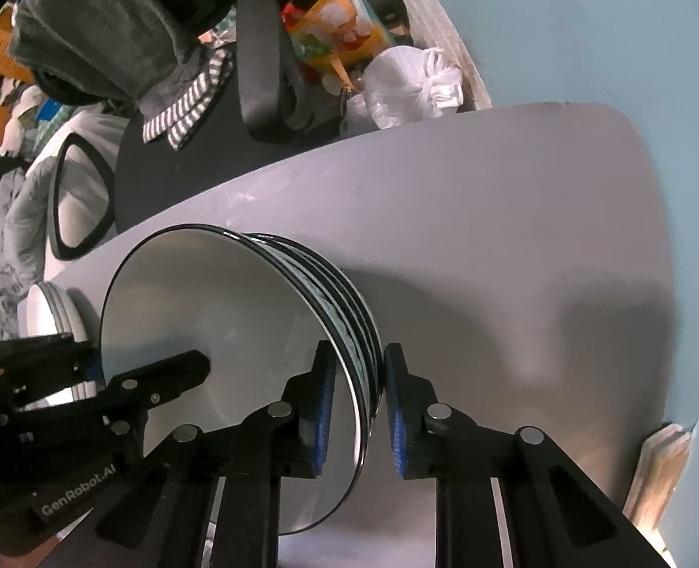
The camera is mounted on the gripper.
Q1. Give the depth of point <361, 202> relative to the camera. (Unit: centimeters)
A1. 16.4 cm from the camera.

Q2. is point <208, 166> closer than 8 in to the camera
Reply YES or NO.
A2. NO

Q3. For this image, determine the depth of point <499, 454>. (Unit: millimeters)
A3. 63 mm, roughly.

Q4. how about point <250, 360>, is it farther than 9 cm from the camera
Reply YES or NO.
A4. YES

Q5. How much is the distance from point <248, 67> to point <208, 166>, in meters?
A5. 0.251 m

